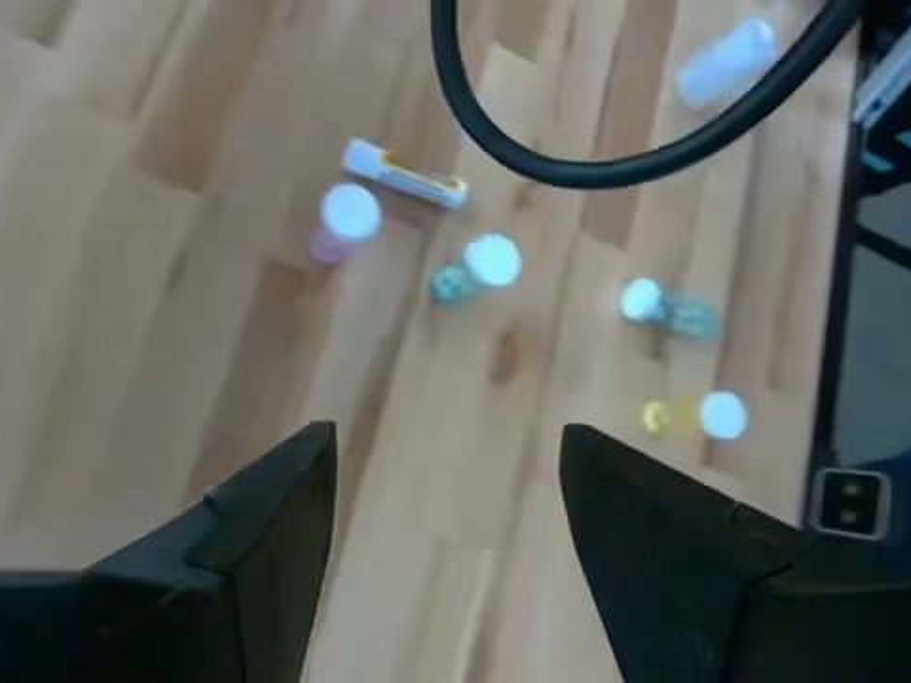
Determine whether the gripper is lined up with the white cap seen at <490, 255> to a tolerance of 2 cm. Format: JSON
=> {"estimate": false}
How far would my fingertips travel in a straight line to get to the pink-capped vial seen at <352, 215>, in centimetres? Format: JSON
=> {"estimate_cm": 20.2}
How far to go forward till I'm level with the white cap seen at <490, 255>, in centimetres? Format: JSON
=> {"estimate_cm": 21.2}
